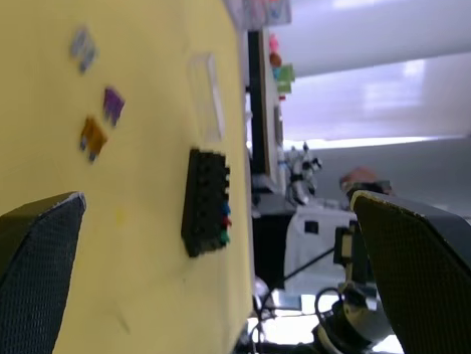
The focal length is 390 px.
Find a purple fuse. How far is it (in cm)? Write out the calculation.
Location: (112, 106)
Endpoints: (111, 122), (115, 90)
Size in the image = sqrt((115 - 111)^2 + (122 - 90)^2) = 32 px
Physical size ≈ 1.8 cm
Depth = focal length * physical size / size in the image = 390 * 1.8 / 32 = 21.9 cm
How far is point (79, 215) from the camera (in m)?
0.100
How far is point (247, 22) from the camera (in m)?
0.822
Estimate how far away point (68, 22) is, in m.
0.174
